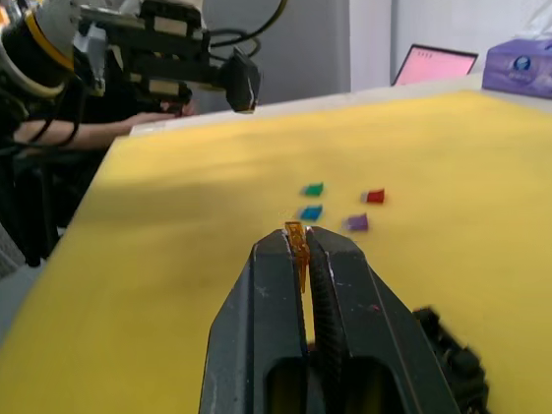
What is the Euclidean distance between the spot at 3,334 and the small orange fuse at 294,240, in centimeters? 20.8 centimeters
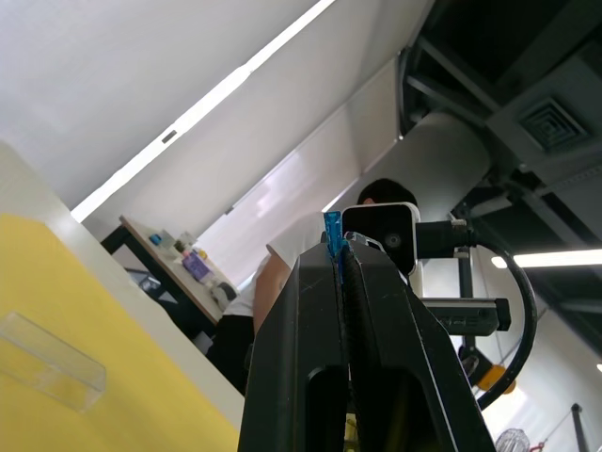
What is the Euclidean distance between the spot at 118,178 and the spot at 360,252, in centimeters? 137.9 centimeters
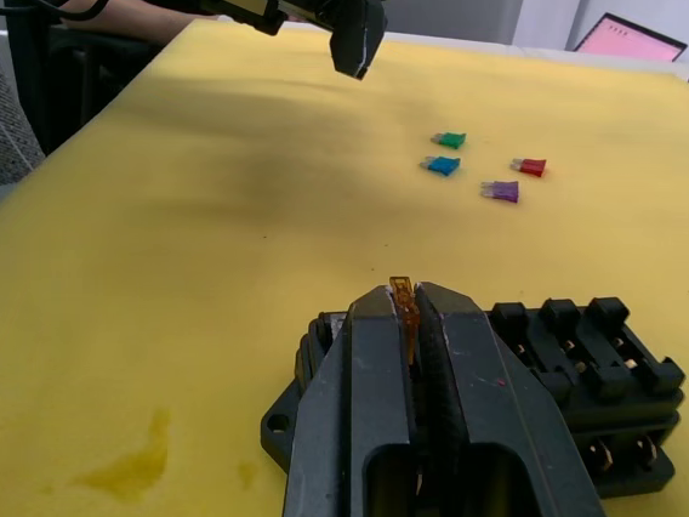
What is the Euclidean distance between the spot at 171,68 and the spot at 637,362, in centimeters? 35.1 centimeters
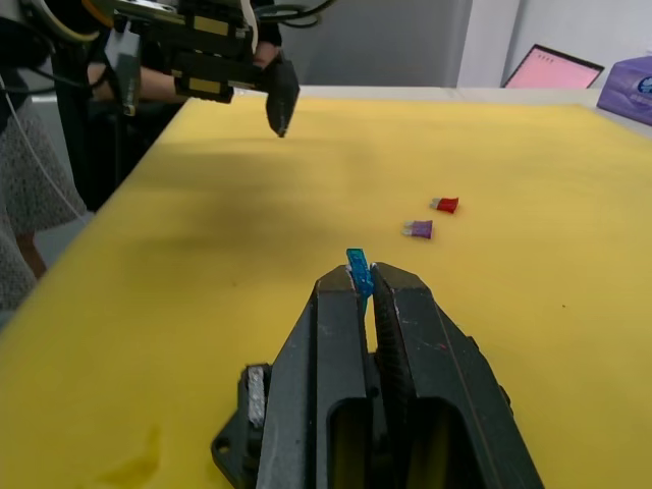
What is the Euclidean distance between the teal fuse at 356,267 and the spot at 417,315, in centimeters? 2.9 centimeters
